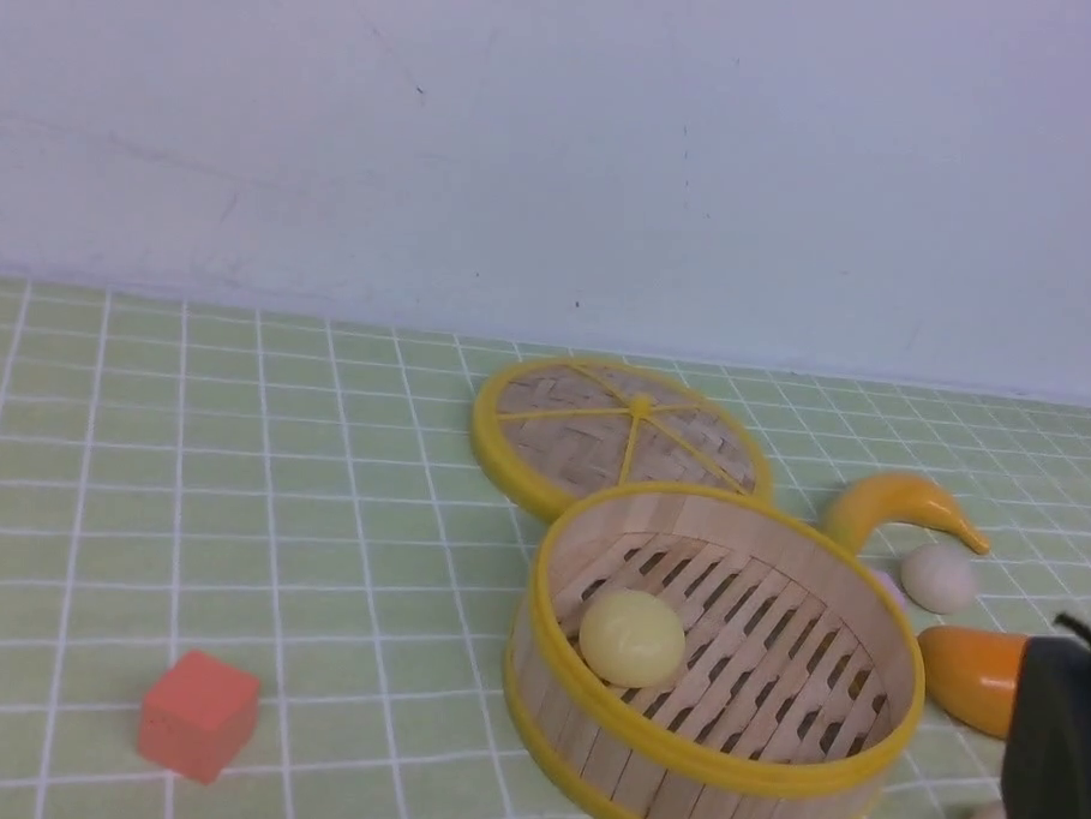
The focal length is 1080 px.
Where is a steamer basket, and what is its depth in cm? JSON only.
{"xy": [724, 764], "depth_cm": 47.8}
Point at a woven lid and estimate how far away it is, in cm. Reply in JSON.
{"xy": [585, 424], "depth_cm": 75.1}
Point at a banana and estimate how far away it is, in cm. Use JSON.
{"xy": [894, 496], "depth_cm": 81.6}
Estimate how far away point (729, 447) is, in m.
0.807
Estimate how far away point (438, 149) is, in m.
0.763
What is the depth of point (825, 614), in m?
0.652
